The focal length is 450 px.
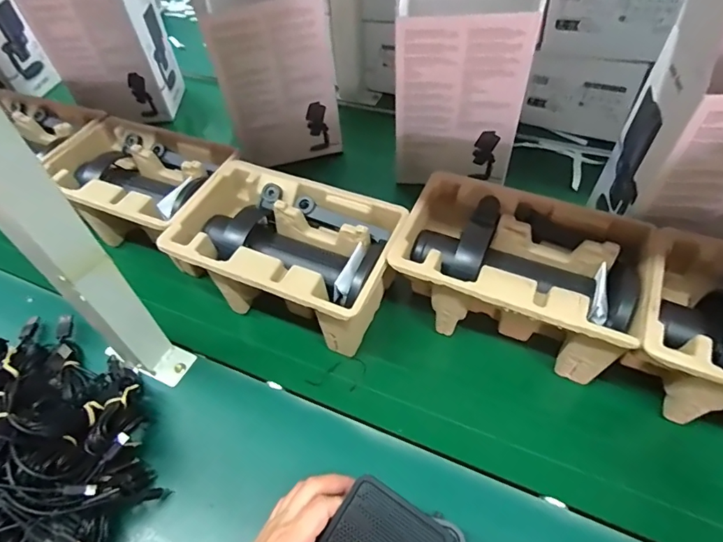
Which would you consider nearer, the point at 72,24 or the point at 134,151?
the point at 134,151

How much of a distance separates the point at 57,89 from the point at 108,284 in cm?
70.8

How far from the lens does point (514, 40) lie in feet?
1.595

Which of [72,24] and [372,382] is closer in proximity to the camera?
[372,382]

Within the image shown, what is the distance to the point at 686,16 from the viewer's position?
406mm

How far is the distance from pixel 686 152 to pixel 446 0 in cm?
34.0

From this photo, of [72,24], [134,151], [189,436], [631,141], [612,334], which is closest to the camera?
[612,334]

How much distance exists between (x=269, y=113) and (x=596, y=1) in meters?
0.429

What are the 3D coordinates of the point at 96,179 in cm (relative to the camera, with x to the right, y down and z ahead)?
(-31.2, -10.7, 52.4)

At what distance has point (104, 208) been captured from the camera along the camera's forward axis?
1.605ft

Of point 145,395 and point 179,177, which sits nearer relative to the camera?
point 145,395

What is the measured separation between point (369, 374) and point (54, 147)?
48.1cm

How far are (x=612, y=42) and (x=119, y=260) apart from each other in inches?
27.30

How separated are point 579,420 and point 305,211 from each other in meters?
0.357

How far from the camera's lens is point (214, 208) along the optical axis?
1.652 feet

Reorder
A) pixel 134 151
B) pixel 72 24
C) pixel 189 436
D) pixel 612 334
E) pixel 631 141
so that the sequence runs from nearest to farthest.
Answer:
pixel 612 334, pixel 189 436, pixel 631 141, pixel 134 151, pixel 72 24

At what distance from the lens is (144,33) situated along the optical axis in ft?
2.265

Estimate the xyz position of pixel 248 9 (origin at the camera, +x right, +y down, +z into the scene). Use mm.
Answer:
(-130, -299, 513)

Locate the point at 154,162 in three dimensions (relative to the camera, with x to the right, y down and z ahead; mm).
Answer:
(-262, -137, 564)

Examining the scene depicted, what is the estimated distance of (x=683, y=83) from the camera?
0.395 m

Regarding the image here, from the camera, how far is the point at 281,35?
548 millimetres

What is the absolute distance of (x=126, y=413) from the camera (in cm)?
41.0

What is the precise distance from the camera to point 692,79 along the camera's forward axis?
38.2cm
